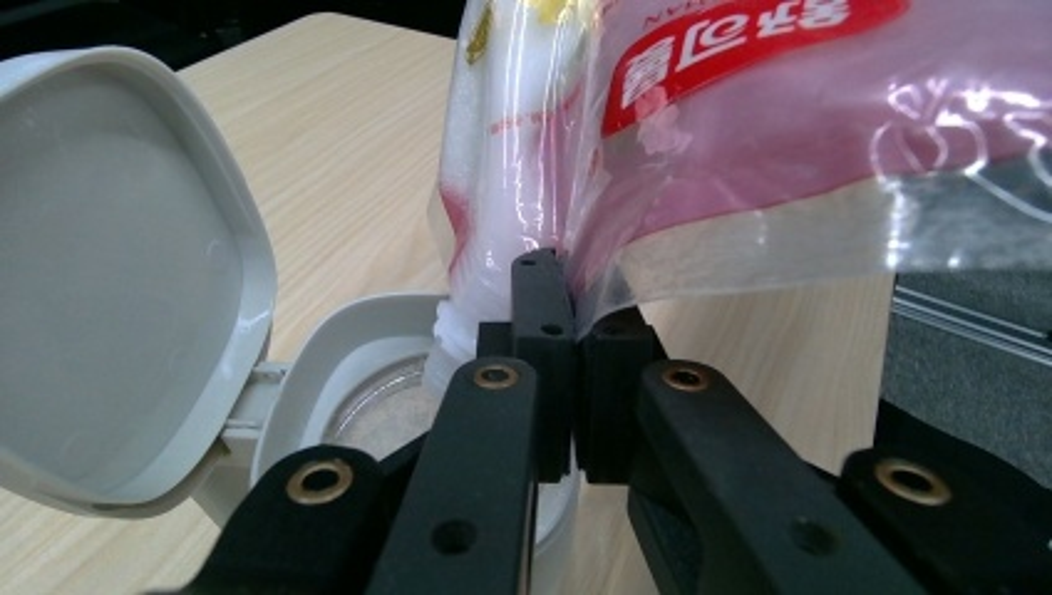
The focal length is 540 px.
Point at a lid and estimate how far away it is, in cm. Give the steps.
Pixel: (140, 278)
Endpoints: (137, 53), (137, 506)
Apparent size = 506 - 53 = 453 px
Real size ≈ 8.6 cm
Depth = focal length * real size / apparent size = 540 * 8.6 / 453 = 10.3 cm
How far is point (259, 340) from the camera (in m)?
0.139
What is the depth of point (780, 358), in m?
0.267
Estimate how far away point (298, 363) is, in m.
0.138
